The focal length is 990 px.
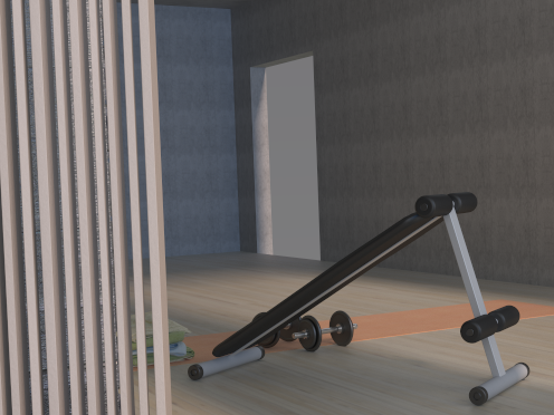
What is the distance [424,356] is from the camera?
4443mm

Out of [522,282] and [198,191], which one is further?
[198,191]

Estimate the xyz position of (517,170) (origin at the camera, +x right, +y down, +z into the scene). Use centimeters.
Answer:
(173, -27, 706)

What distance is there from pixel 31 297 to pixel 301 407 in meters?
2.12

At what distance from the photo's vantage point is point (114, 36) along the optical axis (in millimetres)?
1663

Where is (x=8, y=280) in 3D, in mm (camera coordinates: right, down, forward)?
(-417, 114, 1565)

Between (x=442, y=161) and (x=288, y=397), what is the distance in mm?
4458

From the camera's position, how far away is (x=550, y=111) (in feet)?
22.1

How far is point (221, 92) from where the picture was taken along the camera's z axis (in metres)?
11.3

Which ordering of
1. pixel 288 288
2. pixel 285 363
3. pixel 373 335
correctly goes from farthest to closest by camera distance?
pixel 288 288 → pixel 373 335 → pixel 285 363

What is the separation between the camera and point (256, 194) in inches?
433

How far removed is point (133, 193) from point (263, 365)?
285cm

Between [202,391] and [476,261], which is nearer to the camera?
[202,391]

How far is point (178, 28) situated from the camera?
435 inches

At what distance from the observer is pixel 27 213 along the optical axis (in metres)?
1.57

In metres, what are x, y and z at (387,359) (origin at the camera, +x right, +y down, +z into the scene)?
(0.49, 0.68, 4.40)

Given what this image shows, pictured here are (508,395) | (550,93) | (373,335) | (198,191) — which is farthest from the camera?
(198,191)

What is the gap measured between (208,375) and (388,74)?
4870mm

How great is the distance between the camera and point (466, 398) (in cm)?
358

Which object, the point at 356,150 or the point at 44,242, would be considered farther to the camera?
the point at 356,150

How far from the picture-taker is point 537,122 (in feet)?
22.5

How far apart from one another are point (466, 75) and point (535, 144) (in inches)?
37.3

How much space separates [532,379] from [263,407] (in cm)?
109
